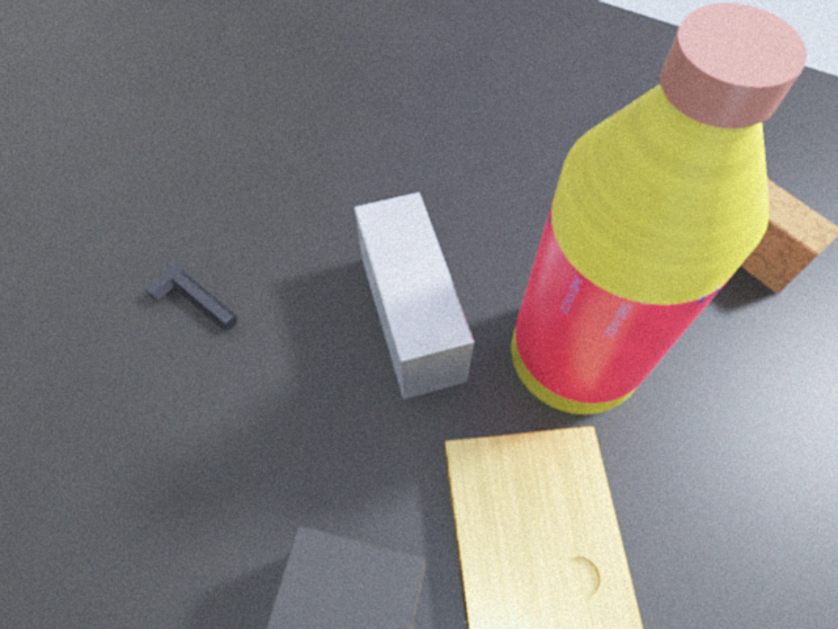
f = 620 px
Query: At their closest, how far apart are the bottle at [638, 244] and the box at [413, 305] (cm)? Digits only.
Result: 2.5
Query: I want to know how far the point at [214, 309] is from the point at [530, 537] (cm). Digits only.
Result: 18.2
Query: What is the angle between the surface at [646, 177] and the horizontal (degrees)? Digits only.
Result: 61
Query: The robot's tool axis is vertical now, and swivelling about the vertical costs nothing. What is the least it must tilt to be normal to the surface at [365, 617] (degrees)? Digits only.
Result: 0
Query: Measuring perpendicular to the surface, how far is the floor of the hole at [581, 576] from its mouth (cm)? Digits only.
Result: 0.3
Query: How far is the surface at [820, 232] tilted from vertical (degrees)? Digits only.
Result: 90
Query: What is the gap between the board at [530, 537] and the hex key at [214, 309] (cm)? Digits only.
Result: 12.1
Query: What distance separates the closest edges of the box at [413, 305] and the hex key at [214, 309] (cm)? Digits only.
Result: 6.8
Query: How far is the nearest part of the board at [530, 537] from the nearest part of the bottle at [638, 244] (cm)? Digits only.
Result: 1.0
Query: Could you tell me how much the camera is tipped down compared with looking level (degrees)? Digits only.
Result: 62
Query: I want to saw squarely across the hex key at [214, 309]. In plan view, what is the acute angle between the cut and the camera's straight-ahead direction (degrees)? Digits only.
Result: 40
